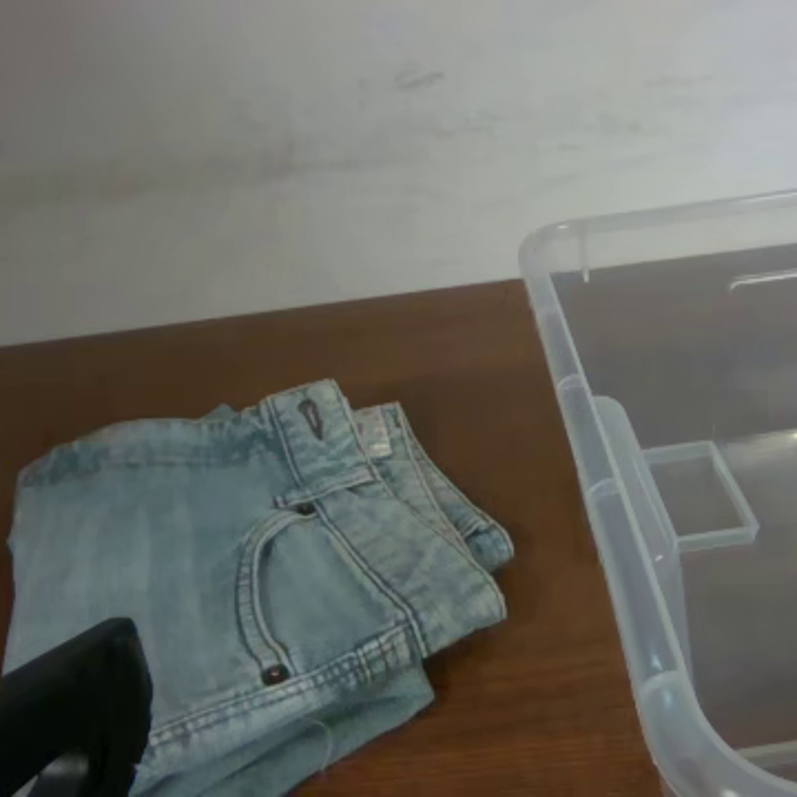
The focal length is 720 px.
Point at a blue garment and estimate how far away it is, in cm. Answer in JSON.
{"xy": [242, 530], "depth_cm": 34.1}
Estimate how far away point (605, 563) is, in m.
0.167
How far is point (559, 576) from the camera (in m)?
0.336
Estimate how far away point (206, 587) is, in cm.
31.2
